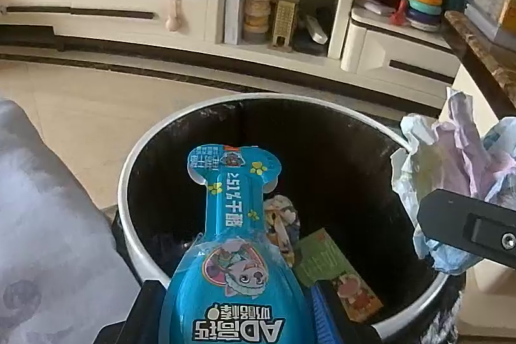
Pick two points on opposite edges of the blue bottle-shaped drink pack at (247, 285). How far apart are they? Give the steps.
Physical size ≈ 3.7 cm
Edge pixels: (167, 285), (299, 285)
Size in pixels = 299 - 167 = 132 px
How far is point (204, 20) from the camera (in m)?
1.210
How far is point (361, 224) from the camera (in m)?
0.302
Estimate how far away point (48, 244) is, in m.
0.215
